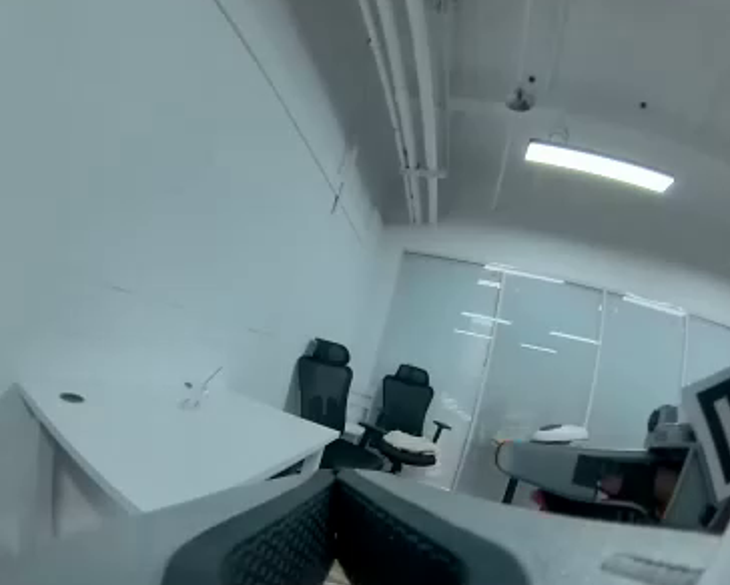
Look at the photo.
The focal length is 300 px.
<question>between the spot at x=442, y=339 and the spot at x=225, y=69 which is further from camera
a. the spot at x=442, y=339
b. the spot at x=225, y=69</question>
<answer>a.</answer>
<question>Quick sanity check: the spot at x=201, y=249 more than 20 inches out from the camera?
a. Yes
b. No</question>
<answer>a.</answer>
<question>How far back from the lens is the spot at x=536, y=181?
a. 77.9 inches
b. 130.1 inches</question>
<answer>b.</answer>
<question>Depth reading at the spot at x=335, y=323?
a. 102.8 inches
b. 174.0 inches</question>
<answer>a.</answer>
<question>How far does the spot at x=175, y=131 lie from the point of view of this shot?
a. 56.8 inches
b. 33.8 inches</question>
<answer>b.</answer>
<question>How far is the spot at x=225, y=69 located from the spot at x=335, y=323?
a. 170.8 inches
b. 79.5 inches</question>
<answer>b.</answer>
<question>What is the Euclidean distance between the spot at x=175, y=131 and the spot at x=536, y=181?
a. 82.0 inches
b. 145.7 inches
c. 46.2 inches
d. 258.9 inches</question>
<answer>b.</answer>
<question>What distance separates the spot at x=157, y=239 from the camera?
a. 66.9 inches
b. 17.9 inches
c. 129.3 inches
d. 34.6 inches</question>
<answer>d.</answer>
